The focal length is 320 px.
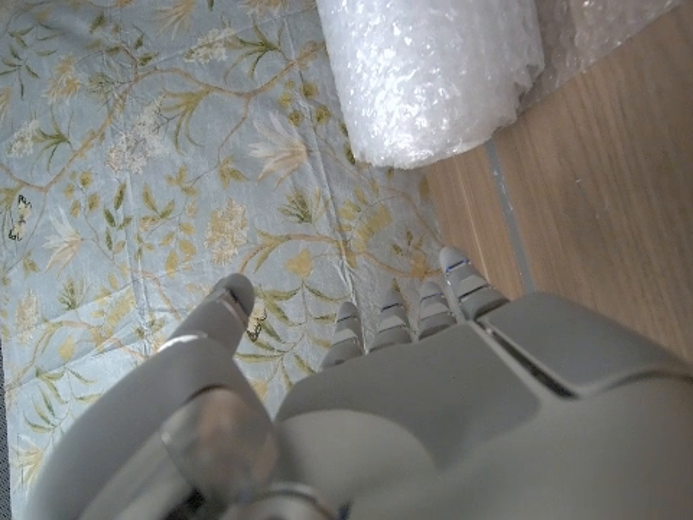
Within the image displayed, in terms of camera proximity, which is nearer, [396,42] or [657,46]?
[657,46]

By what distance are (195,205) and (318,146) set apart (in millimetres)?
221

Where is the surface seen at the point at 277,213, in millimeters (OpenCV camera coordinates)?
(-110, -69, 514)

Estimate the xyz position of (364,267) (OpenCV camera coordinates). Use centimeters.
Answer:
(2.8, 1.2, 50.9)

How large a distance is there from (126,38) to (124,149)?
231 mm

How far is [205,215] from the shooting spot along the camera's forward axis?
1.695 ft

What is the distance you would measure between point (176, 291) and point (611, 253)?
52.3 cm

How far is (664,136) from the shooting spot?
0.442 ft

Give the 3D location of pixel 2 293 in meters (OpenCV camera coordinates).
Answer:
(-0.668, 0.061, 0.604)

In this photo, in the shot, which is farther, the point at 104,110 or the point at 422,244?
the point at 104,110

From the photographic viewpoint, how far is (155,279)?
50.8 centimetres

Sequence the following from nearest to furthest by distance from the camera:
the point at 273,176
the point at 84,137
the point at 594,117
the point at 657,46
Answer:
the point at 657,46 < the point at 594,117 < the point at 273,176 < the point at 84,137

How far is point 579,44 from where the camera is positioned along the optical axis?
0.167 meters

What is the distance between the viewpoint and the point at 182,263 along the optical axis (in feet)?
1.658

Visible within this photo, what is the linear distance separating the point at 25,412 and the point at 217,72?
2.142 ft

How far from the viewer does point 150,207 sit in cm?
53.3

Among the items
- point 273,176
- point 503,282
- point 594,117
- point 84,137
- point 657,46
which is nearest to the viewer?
point 657,46

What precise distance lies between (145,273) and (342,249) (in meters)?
0.324

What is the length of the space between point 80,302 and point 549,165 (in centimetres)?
68.4

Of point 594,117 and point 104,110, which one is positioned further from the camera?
point 104,110

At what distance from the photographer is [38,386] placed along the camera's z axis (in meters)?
0.546

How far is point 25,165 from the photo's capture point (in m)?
0.627

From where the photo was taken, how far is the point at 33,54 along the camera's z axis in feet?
2.175
